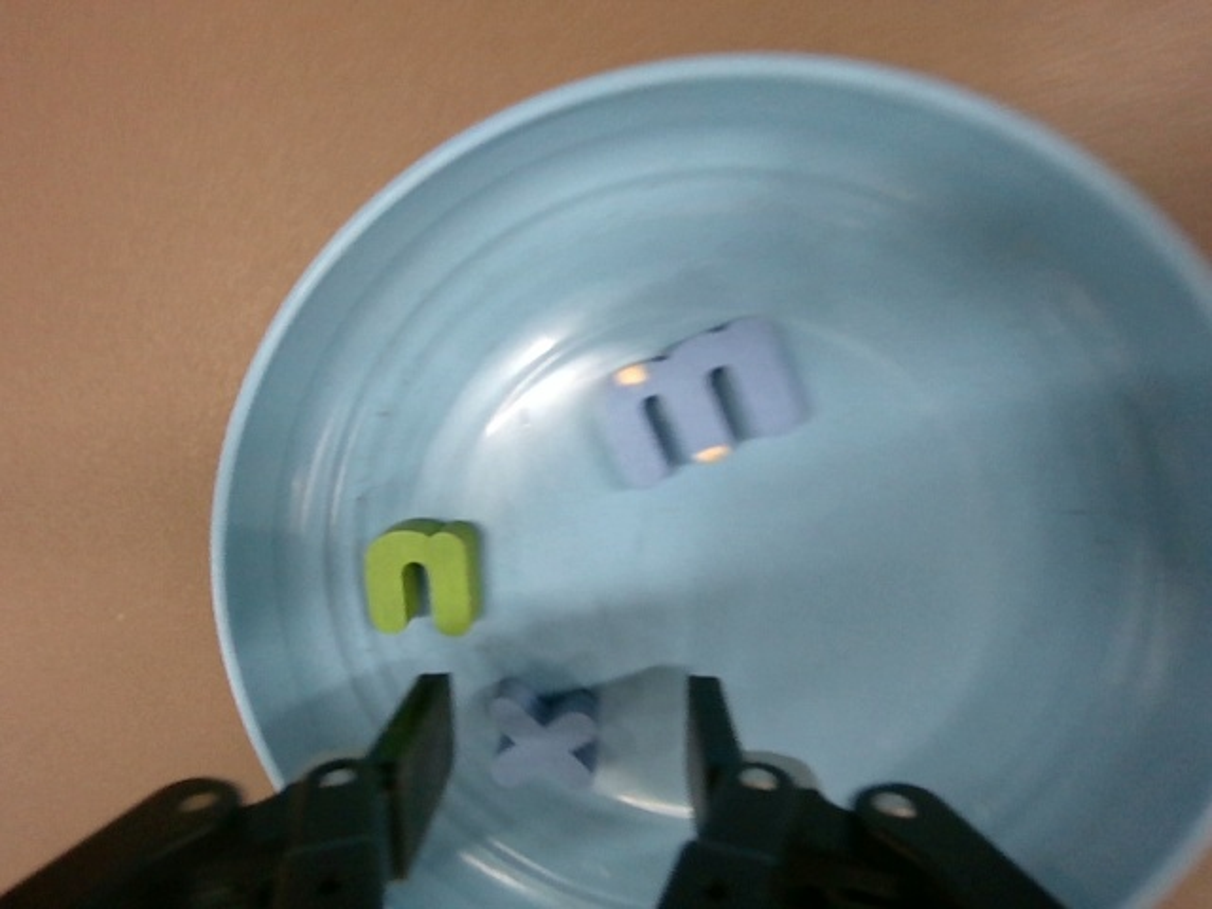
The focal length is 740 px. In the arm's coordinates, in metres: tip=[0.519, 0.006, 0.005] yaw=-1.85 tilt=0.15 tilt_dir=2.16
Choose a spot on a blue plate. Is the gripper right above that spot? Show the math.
Blue plate: pixel (945, 625)
Going straight down, the gripper lands at: (566, 740)
Error right in the picture ≈ 0.082 m
Error up in the picture ≈ 0.028 m
Picture right, in the arm's axes = (cos(yaw), sin(yaw)) = (cos(-1.85), sin(-1.85)) = (-0.276, -0.961)
Picture up, in the arm's axes = (-sin(yaw), cos(yaw)) = (0.961, -0.276)
Move = error right × picture right + error up × picture up = 0.082 × (-0.276, -0.961) + 0.028 × (0.961, -0.276) = (0.004, -0.087) m
New position = tip + move = (0.519, 0.006) + (0.004, -0.087) = (0.523, -0.081) m
Distance to move = √(0.004² + (-0.087)²) = 0.087 m
Lined up (within 0.02 m)? 0.087 ≥ 0.02, so no
